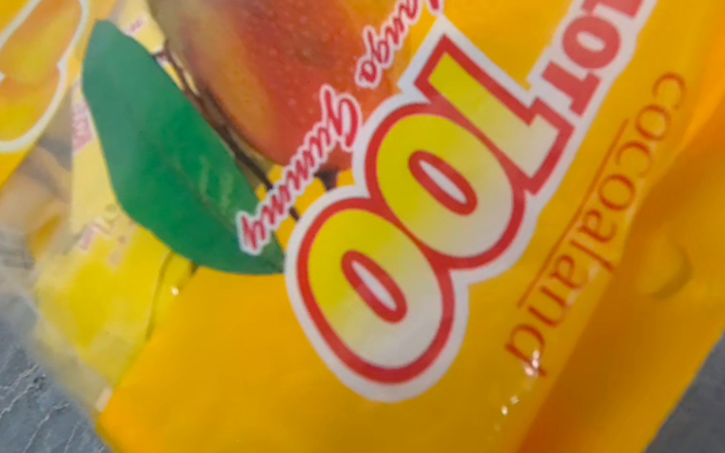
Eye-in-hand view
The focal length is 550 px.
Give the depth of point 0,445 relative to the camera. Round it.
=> Somewhere near 0.19 meters.
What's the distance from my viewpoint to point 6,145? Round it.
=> 0.11 meters, roughly.
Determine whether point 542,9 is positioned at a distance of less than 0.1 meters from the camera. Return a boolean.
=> True
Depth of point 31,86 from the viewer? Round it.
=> About 0.11 meters.
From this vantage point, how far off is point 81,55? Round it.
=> Looks like 0.11 meters.
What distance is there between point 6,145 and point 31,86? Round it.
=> Around 0.01 meters.
